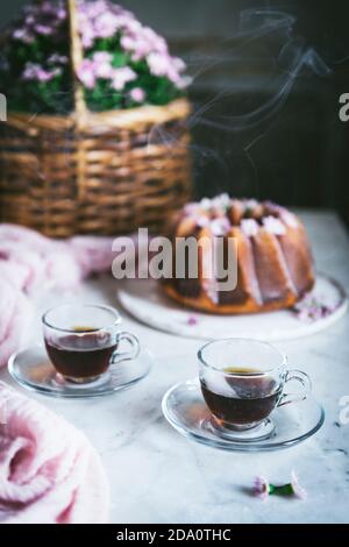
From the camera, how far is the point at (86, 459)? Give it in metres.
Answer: I'd say 0.877 metres.
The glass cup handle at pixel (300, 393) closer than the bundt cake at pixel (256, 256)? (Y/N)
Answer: Y
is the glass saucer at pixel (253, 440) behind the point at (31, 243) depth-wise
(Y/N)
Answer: N
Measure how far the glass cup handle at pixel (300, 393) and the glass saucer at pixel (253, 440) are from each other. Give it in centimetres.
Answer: Estimated: 6.9 centimetres.
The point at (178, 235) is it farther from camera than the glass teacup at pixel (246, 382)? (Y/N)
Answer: Y
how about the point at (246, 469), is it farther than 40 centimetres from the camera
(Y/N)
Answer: Y
